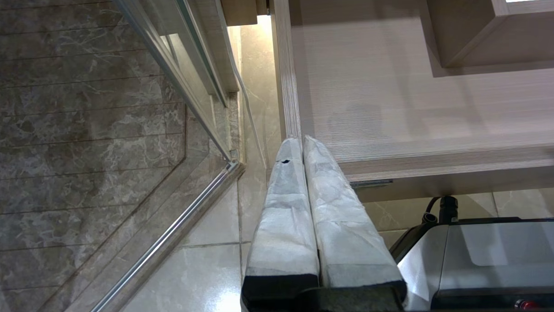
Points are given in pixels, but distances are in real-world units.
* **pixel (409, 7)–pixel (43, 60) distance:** 68.7 centimeters.
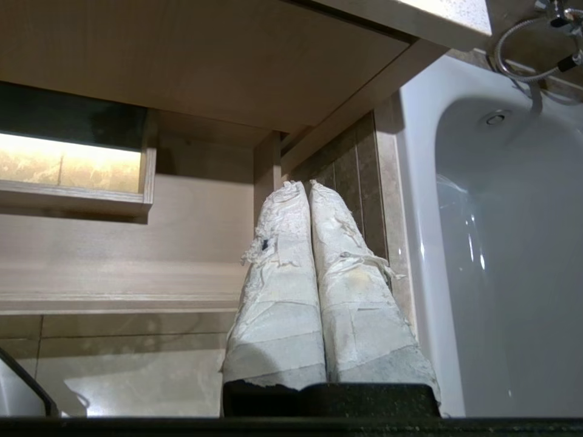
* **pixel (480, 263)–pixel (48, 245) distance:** 117.0 centimeters.
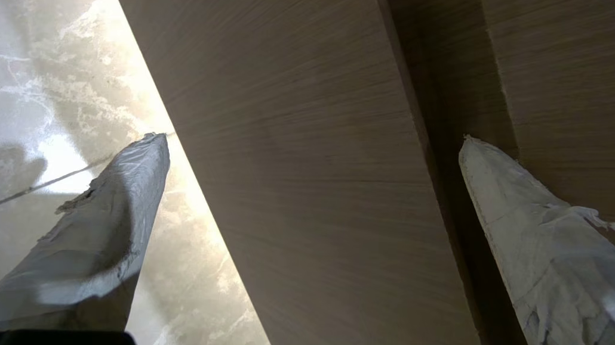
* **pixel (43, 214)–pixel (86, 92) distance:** 17.0 centimeters.
